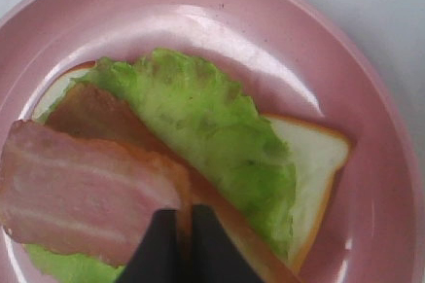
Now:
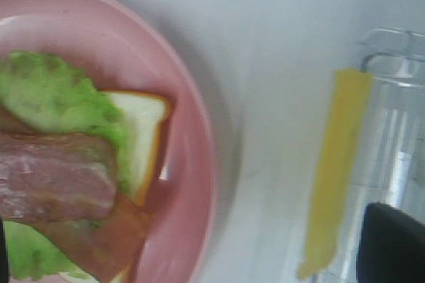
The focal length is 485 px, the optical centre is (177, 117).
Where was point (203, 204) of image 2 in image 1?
out of view
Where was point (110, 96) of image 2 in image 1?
[275, 124]
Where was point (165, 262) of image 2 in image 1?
out of view
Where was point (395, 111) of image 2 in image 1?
out of view
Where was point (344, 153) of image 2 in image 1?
out of view
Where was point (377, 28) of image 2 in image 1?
out of view
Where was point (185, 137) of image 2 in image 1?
[365, 193]
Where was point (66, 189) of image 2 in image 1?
hidden
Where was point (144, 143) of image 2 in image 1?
[312, 194]
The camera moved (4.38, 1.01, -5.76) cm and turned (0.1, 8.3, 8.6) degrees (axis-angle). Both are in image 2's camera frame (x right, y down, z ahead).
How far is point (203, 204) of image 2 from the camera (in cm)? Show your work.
In image 1: out of view, so can't triangulate
Depth: about 24.3 cm
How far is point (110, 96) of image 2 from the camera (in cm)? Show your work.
In image 1: (275, 124)
Lens distortion: small
With the camera's turn undone = (275, 124) rotated by (-0.1, -8.3, -8.6) degrees = (204, 115)
Parallax in x = 204 - 110 = 94 px
Pixels from centre = 204 - 177 = 27 px
Depth = (focal length * move right - pixels from centre * move ahead) / parallax = (485 * 4.38 - 27 * (-5.76)) / 94 = (2124.3 - (-155.52)) / 94 = 2279.82 / 94 = 24.3 cm
